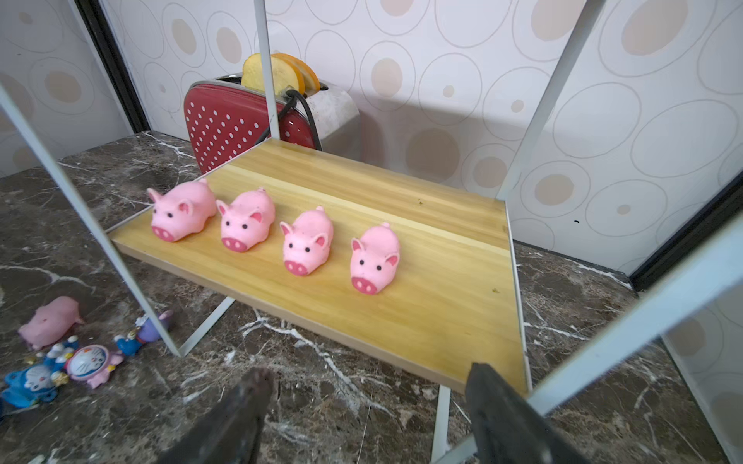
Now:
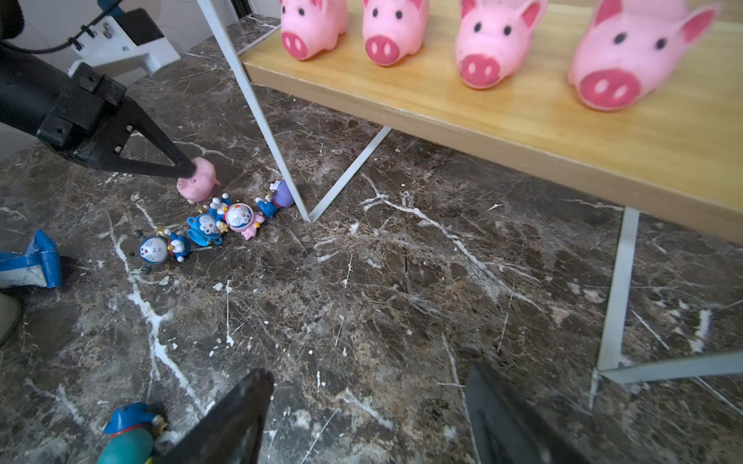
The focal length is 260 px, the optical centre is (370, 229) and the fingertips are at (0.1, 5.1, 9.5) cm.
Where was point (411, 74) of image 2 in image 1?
[257, 259]
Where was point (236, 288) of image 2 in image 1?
[64, 458]
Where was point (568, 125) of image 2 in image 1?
[346, 305]
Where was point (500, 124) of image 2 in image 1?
[307, 305]
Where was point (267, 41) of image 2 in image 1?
[140, 219]
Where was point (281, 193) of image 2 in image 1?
[147, 328]
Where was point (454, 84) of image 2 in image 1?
[284, 270]
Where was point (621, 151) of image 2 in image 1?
[371, 323]
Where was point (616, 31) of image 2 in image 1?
[360, 258]
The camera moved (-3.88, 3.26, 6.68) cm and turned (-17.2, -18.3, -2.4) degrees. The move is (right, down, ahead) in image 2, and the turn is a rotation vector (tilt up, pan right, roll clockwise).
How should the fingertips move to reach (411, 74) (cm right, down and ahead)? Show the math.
Same point in image 1: (257, 259)
Lens distortion: small, but non-square pixels can throw off triangulation
Estimated depth ≈ 13.1 cm
Right of the camera ≈ 2.1 cm
Down from the camera ≈ -7.3 cm
Offset = (right, down, depth) - fingertips = (2.1, -7.3, 13.1) - (0.1, 5.1, 9.5) = (2.0, -12.4, 3.6) cm
Is that point where the fingertips would close? no
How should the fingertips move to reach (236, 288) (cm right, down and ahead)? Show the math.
Same point in image 1: (64, 458)
Lens distortion: small, but non-square pixels can throw off triangulation
Estimated depth ≈ 26.0 cm
Right of the camera ≈ -13.5 cm
Down from the camera ≈ 5.5 cm
Offset = (right, down, depth) - fingertips = (-13.5, 5.5, 26.0) - (0.1, 5.1, 9.5) = (-13.6, 0.4, 16.5) cm
Is that point where the fingertips would close? no
